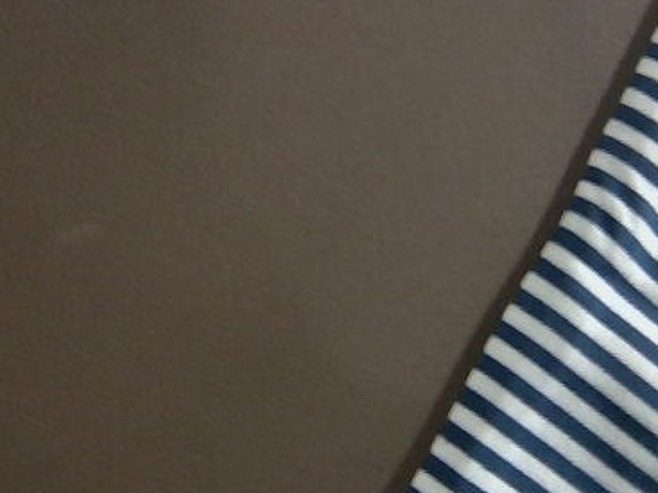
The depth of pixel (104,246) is 0.151 meters.
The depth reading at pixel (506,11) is 0.155 meters.
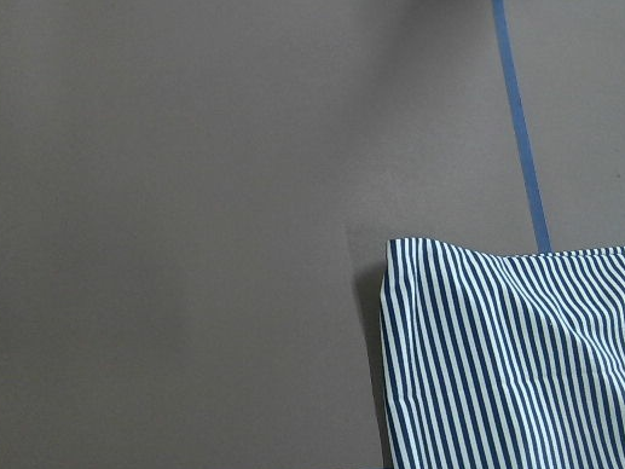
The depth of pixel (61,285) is 0.292 meters.
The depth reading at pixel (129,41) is 0.348 meters.
